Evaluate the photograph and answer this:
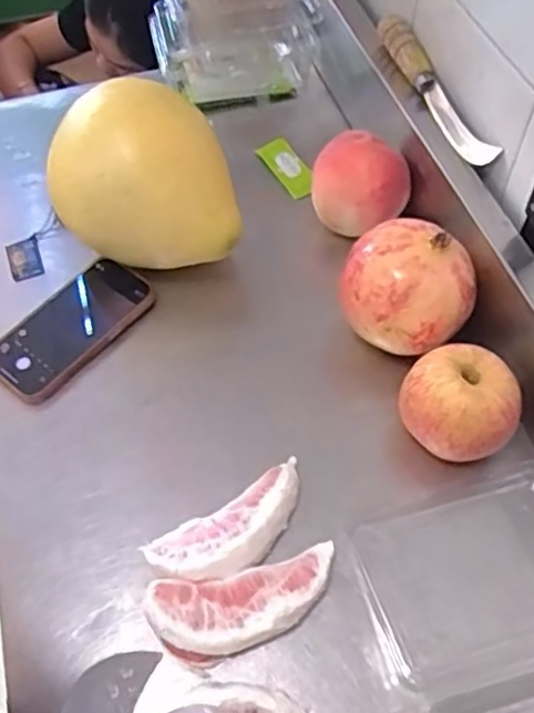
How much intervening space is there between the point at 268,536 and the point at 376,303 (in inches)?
7.55

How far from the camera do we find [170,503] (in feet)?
1.746

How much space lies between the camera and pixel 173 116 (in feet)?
1.780

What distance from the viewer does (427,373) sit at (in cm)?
50.9

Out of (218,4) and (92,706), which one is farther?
(218,4)

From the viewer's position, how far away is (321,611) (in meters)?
0.483

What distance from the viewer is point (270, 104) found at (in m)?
0.800

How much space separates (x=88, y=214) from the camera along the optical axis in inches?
22.51

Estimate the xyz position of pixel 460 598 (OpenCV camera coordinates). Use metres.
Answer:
(0.134, 0.168, 0.488)

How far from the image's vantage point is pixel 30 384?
1.917ft

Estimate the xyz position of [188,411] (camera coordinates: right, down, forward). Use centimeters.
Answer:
(-6.5, 4.6, 58.2)

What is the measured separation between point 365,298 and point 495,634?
0.254 meters

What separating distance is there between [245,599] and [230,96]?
549 mm

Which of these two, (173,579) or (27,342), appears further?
(27,342)

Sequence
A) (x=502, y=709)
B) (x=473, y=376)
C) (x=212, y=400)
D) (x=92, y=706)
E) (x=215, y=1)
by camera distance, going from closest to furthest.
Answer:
1. (x=92, y=706)
2. (x=502, y=709)
3. (x=473, y=376)
4. (x=212, y=400)
5. (x=215, y=1)

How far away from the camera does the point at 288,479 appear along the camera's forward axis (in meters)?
0.513

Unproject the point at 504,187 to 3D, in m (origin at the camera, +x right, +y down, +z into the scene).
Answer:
(0.192, -0.136, 0.576)

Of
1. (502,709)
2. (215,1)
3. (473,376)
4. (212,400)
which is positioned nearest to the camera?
(502,709)

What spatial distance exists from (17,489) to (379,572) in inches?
11.08

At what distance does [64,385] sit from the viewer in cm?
59.1

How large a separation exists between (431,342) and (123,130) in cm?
28.9

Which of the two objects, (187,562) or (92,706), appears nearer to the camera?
(92,706)

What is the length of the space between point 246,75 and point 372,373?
1.237 feet
